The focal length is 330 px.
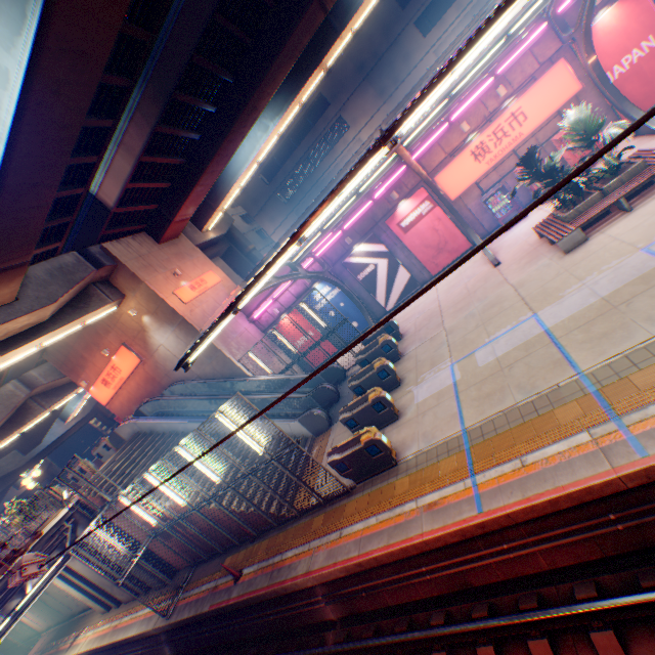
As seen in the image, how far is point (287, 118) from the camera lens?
2239cm

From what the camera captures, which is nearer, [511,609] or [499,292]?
[511,609]

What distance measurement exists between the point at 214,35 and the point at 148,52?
3.85m

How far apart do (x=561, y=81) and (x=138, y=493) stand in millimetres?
25775

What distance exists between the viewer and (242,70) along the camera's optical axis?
53.8ft

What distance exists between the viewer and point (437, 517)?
7.49m

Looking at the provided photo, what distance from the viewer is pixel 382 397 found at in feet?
37.1

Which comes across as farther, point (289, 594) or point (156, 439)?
point (156, 439)

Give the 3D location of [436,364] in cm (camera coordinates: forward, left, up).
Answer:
(1234, -411, -141)

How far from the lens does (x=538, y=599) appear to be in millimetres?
6082

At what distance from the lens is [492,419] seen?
8.38m

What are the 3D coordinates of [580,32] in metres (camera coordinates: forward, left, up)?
(12.14, -9.39, 10.95)

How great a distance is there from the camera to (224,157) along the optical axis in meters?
19.5

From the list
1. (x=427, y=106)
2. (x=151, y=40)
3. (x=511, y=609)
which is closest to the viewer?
(x=427, y=106)

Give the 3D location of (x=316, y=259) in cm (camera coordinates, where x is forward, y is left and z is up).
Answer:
(1958, 64, 407)

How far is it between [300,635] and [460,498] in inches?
273

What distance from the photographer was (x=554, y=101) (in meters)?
14.7

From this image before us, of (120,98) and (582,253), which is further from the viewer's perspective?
(120,98)

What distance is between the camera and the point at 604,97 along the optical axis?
13672 mm

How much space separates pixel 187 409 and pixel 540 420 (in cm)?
1841

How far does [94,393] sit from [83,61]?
75.3 feet

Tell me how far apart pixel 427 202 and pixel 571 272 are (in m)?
9.29

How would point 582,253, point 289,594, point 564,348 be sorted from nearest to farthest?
point 564,348 → point 289,594 → point 582,253
